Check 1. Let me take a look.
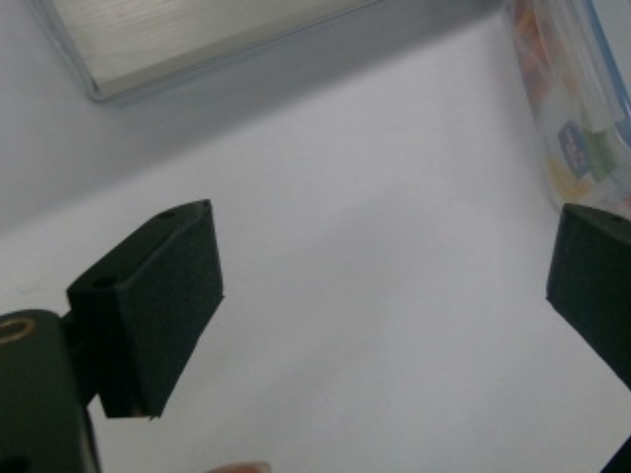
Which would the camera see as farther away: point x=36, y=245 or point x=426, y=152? point x=426, y=152
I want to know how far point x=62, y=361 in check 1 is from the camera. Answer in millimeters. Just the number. 64
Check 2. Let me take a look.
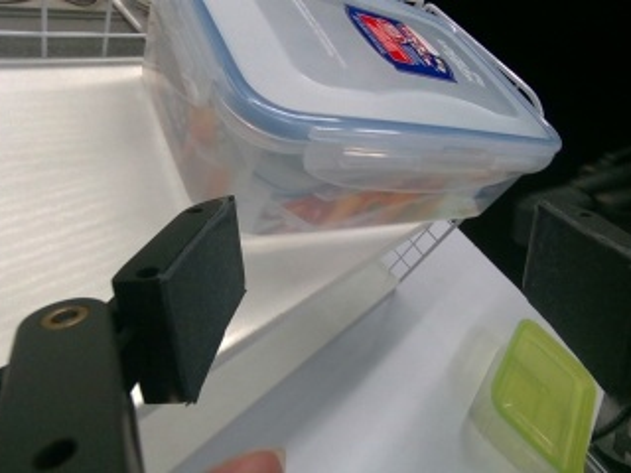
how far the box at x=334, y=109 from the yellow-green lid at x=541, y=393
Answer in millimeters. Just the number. 408
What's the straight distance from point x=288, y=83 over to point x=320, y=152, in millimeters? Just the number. 25
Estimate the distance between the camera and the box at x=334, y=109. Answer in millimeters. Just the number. 138
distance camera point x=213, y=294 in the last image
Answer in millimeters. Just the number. 94
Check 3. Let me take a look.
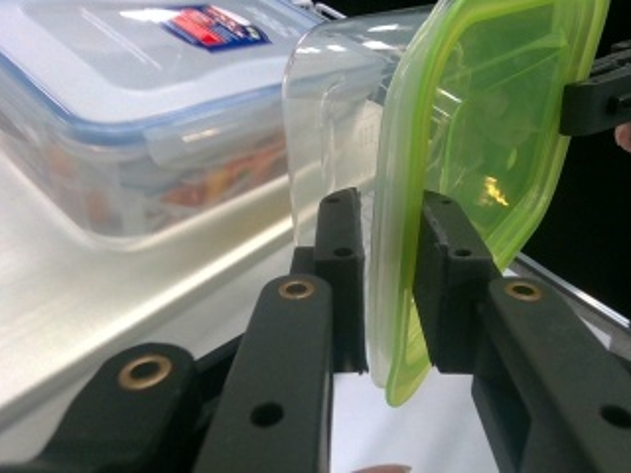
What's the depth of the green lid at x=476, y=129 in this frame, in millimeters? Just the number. 173
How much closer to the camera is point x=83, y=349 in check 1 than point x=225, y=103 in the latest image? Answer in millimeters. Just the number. 107
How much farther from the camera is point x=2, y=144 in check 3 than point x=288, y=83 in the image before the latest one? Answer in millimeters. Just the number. 82
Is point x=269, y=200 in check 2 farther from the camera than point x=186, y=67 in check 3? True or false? False
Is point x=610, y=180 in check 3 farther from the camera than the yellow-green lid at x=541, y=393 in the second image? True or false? True
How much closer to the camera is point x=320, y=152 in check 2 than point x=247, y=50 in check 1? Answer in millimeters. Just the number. 121
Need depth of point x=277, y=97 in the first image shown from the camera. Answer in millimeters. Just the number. 245
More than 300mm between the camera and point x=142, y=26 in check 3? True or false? False
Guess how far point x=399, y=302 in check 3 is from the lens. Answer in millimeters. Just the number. 106
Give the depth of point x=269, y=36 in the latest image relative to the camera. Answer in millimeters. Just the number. 242
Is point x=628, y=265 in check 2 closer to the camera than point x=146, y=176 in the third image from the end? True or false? True
